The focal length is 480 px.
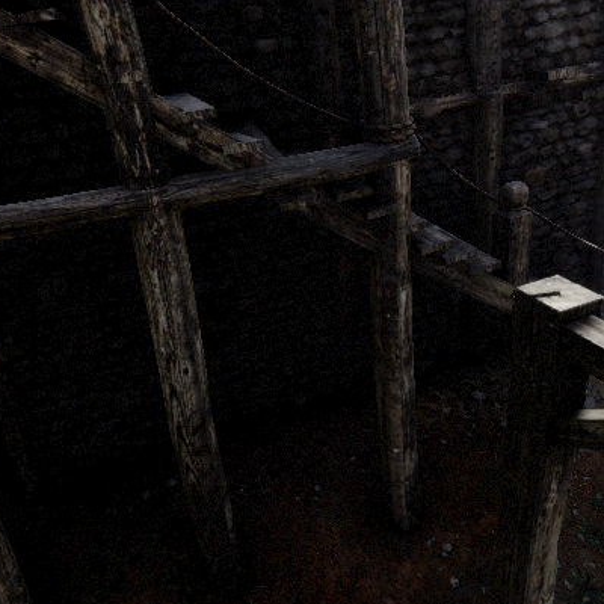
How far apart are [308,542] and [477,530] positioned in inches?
87.5

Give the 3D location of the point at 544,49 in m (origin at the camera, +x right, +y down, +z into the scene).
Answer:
(3.55, -3.76, 6.95)

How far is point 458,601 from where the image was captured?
628cm

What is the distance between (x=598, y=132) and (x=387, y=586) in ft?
24.3

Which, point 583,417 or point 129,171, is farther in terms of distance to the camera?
point 129,171

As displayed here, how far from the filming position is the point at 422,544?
683 cm

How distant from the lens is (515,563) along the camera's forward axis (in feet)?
12.3

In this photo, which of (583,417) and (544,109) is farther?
(544,109)

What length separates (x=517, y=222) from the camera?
5405 mm

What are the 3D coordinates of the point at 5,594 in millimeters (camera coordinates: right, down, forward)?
(-3081, 2958, 5206)

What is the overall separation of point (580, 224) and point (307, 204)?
258 inches

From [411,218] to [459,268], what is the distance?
0.86 m

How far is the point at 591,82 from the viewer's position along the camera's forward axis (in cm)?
738

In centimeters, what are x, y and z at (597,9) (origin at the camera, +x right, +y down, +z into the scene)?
(436, -437, 698)

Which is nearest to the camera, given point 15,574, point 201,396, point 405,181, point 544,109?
point 405,181

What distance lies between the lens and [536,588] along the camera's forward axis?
12.5 feet

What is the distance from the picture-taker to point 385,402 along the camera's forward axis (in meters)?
5.93

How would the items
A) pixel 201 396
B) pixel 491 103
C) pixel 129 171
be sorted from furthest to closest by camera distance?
pixel 491 103
pixel 201 396
pixel 129 171

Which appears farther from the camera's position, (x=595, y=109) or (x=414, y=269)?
(x=595, y=109)

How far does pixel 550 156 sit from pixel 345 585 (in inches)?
269

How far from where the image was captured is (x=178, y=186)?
3.98 metres

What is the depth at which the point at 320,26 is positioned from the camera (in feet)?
18.8

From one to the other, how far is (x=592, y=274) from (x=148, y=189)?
8.55 metres
